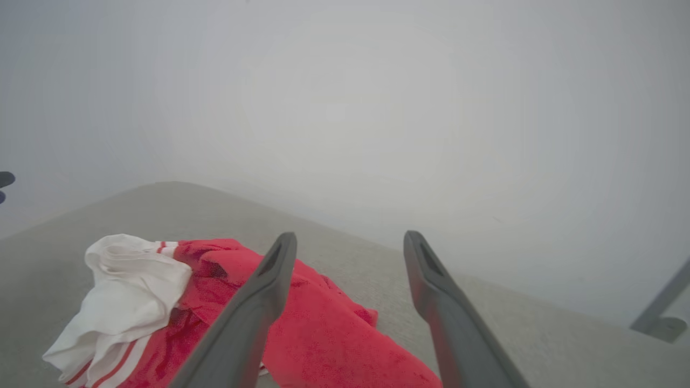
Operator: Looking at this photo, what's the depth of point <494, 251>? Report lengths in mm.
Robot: 456 millimetres
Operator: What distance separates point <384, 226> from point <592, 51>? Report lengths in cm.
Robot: 40.3 centimetres
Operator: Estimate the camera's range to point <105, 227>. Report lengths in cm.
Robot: 40.3 centimetres
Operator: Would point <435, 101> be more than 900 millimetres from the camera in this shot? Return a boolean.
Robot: False
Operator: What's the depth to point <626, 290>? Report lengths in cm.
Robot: 38.3 centimetres
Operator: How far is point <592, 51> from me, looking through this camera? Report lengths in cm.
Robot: 30.7 centimetres
